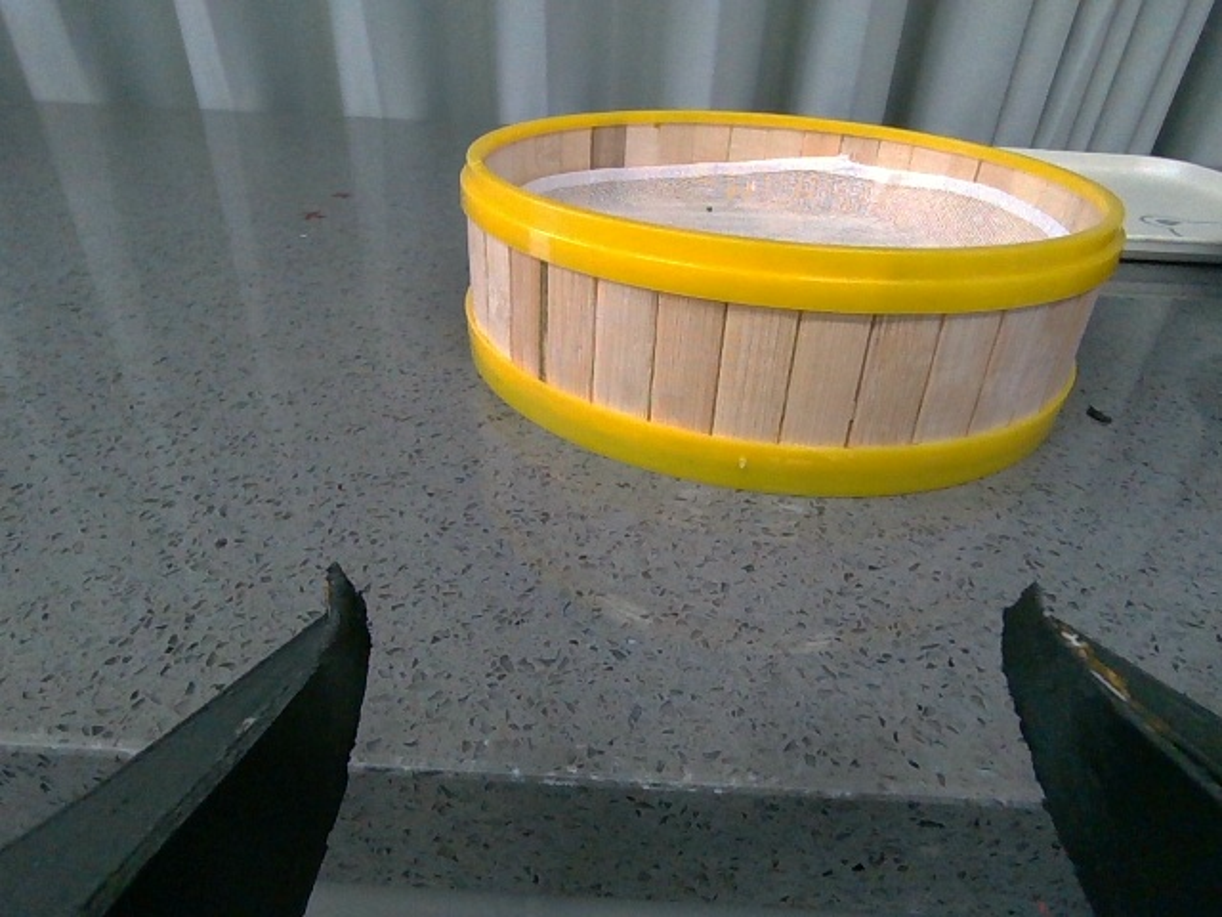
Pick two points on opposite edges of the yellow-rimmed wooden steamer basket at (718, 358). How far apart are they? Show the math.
Real size ≈ 18.4 cm
Opposite edges: (471, 267), (1079, 339)
Size in pixels = √((1079 − 471)² + (339 − 267)²) = 612 px
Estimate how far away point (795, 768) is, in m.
0.138
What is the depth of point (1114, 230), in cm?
21.1
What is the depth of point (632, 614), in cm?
17.0
